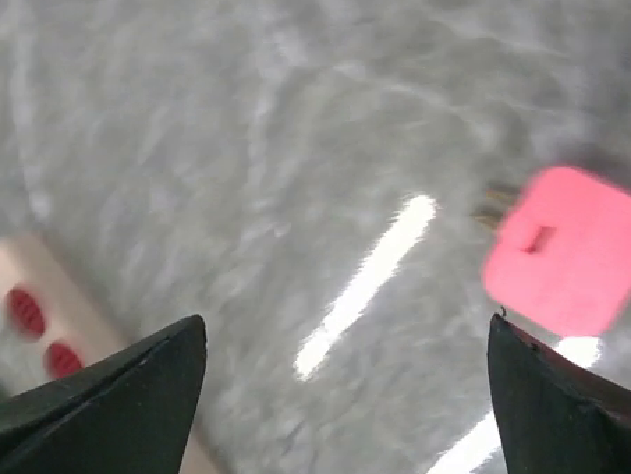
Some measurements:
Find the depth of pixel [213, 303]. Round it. ~33 cm
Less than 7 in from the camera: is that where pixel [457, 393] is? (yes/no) No
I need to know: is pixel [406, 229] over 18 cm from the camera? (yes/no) Yes
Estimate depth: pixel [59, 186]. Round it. ~37 cm
